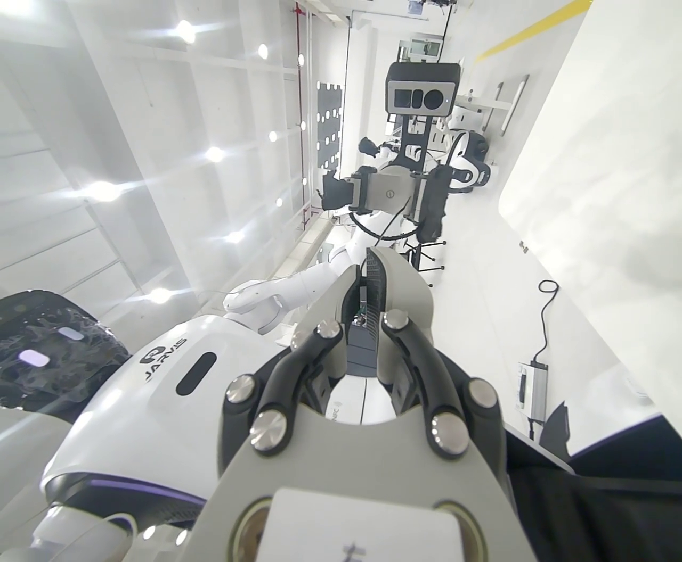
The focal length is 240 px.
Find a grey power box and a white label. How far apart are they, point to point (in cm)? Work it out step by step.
Grey power box: at (531, 383), depth ≈ 120.1 cm
White label: at (309, 526), depth ≈ 4.7 cm
Difference in the image plane ≈ 103.3 cm
Depth difference = 120.1 − 4.7 = 115.4 cm
Distance = √(difference in the image plane² + depth difference²) = √(103.3² + 115.4²) = 154.9 cm
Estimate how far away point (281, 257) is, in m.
6.954
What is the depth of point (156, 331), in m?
4.457
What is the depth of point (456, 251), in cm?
299.3
